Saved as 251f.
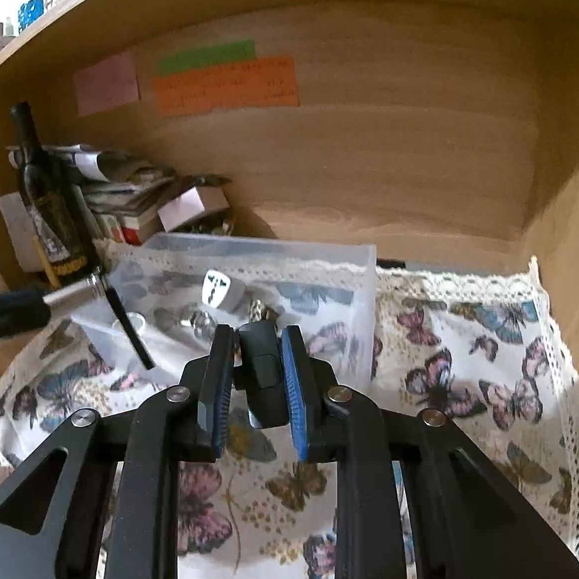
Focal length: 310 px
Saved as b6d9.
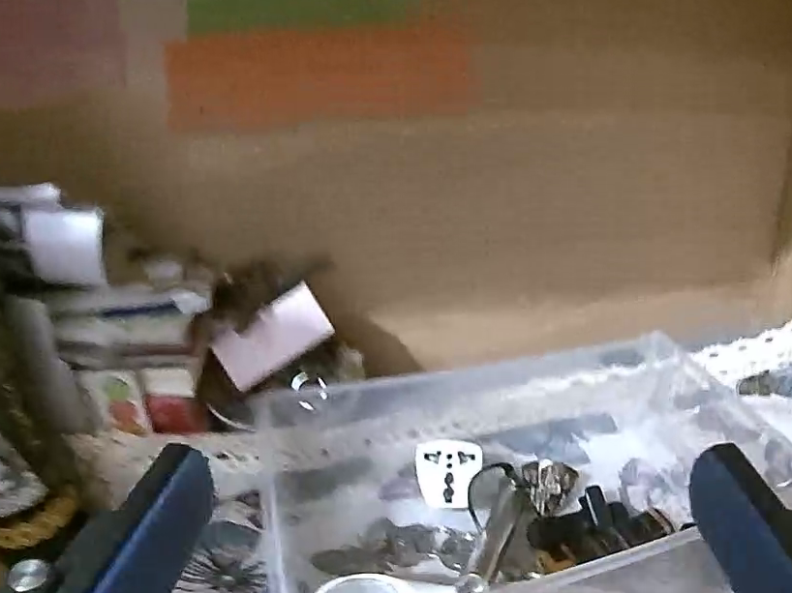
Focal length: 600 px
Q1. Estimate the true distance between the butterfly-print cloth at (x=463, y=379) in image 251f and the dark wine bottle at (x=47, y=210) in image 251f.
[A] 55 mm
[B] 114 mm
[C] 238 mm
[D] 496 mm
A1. D

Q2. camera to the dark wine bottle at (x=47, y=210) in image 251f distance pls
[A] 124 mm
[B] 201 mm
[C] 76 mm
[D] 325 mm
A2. D

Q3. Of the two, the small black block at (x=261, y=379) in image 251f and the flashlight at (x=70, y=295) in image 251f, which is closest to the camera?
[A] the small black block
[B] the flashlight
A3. A

